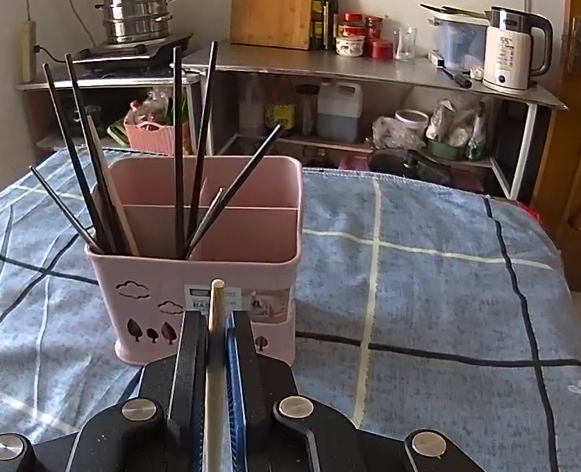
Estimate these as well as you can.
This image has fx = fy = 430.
- How far away does point [278, 7] sit from the point where this was shot, in meters?
- around 1.40 m
- From where the camera stands, is point [433, 244] or point [436, 144] closer?
- point [433, 244]
- If you measured from the camera, would point [538, 208] or point [374, 381] be closer?
- point [374, 381]
- Farther one, point [569, 257] or point [4, 416]?
- point [569, 257]
- How much distance lies between point [374, 381] and point [433, 244], point to point, in meters?
- around 0.21 m
